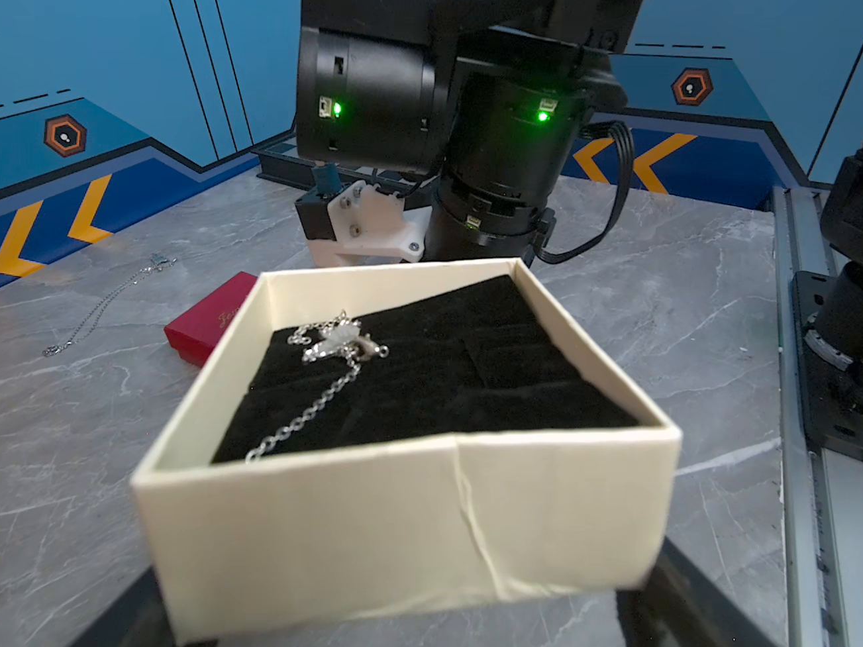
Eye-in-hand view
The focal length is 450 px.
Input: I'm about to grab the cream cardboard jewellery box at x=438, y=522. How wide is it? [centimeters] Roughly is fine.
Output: 8 centimeters
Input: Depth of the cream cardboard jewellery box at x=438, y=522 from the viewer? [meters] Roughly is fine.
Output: 0.06 meters
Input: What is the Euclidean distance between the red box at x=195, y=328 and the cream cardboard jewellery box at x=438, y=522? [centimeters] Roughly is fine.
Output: 35 centimeters
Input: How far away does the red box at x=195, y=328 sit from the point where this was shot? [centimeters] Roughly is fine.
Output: 36 centimeters
